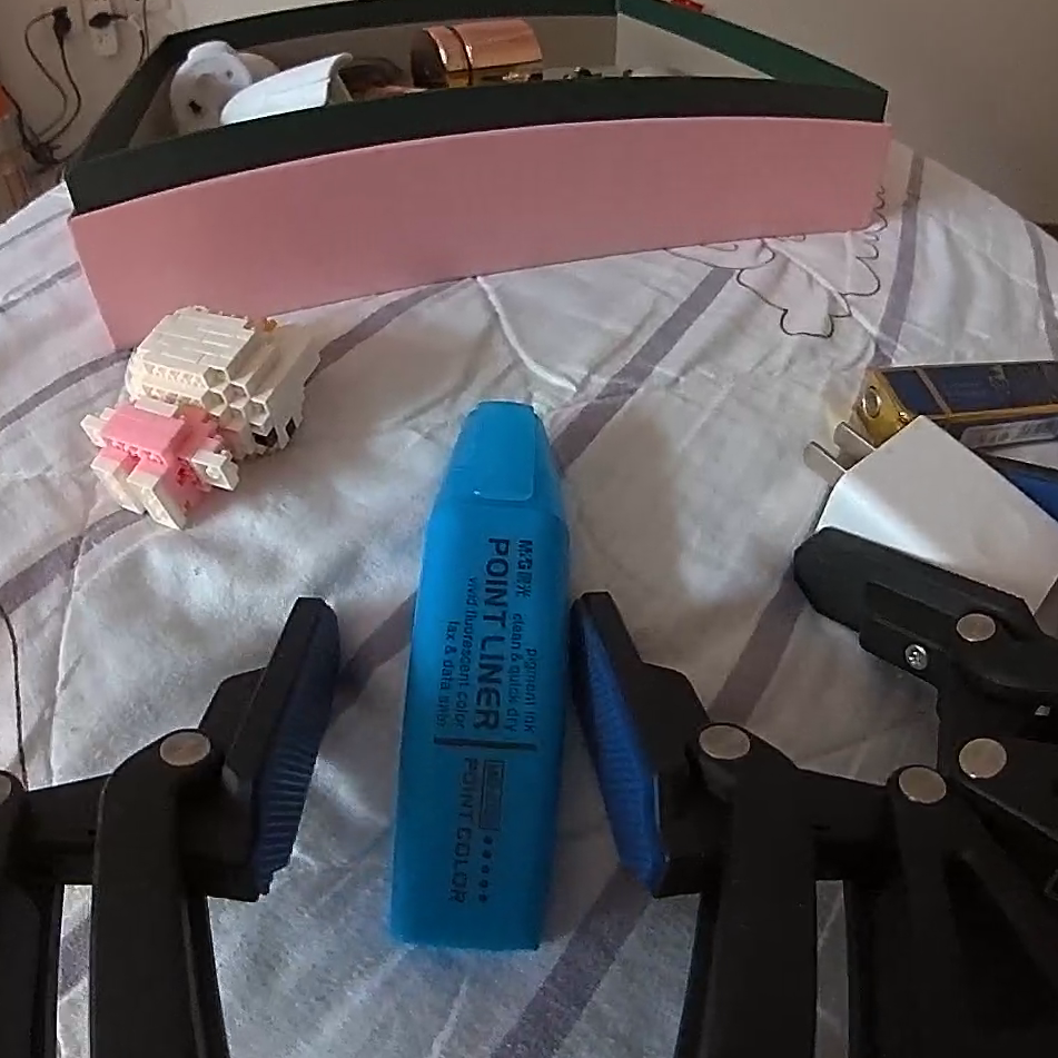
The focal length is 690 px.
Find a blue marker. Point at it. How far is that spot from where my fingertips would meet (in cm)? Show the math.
Where the fingertips would meet: pixel (445, 620), depth ≈ 13.1 cm
Blue marker: pixel (484, 717), depth ≈ 9.5 cm
Forward = object depth − fingertip depth = 9.5 − 13.1 = -3.6 cm
Right of the fingertips ≈ 0.6 cm
Down from the fingertips ≈ 0.5 cm
Straight-line distance = √(forward² + right² + down²) = √((-3.6)² + 0.6² + 0.5²) = 3.7 cm
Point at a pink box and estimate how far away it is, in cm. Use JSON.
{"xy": [435, 209], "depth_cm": 18.8}
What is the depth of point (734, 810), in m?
0.063
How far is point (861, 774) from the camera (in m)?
0.090
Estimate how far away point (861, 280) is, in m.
0.196
